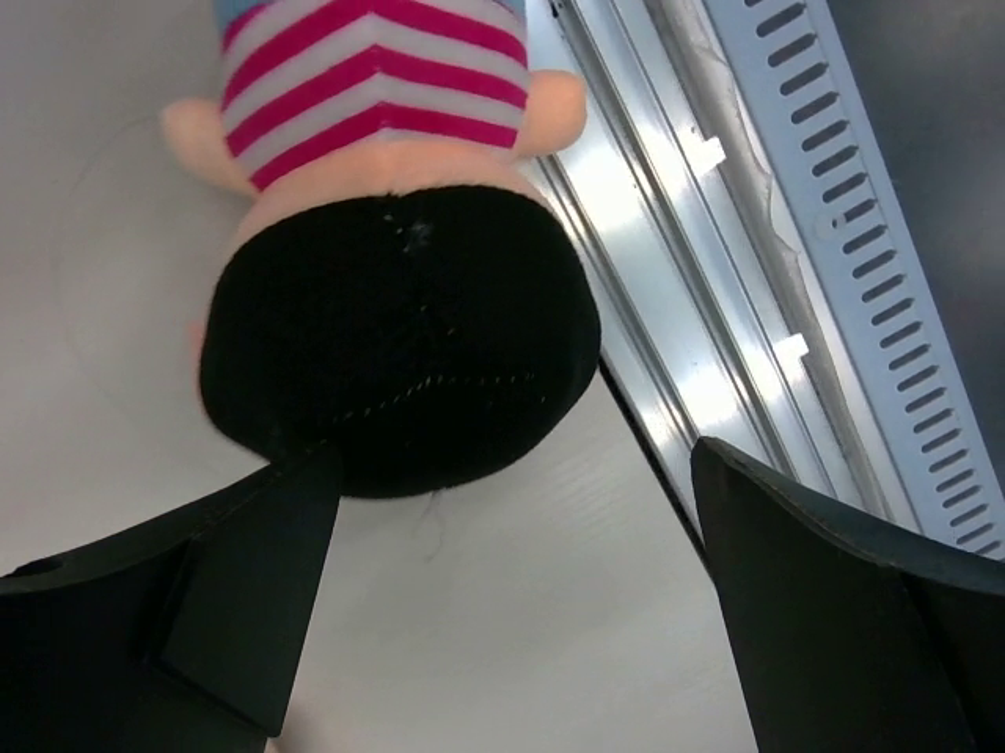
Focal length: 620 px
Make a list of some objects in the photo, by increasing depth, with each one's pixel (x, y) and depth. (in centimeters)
1. plush doll: [393, 292]; 14.9 cm
2. perforated grey metal strip: [787, 61]; 22.0 cm

